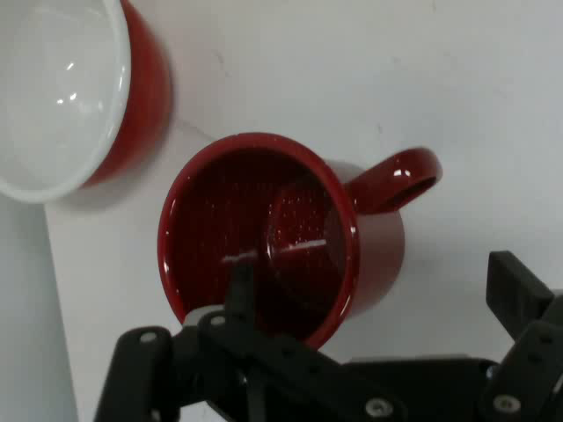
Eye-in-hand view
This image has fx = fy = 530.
**Question:** How long would a straight line from the spot at pixel (397, 166) to the spot at pixel (166, 321) be?
A) 14.5in
B) 2.5in
C) 8.1in
D) 4.5in
**Answer:** C)

**Question:** Depth of the spot at pixel (166, 321) from the viewer?
A) 13.8in
B) 6.8in
C) 3.3in
D) 28.1in
**Answer:** A)

**Question:** Which sits further from the lens, the spot at pixel (397, 166) or the spot at pixel (425, 345)?
A) the spot at pixel (397, 166)
B) the spot at pixel (425, 345)
**Answer:** B)

**Question:** How far is the spot at pixel (121, 295) to the spot at pixel (425, 345)?
A) 8.2in
B) 2.0in
C) 4.0in
D) 16.6in
**Answer:** A)

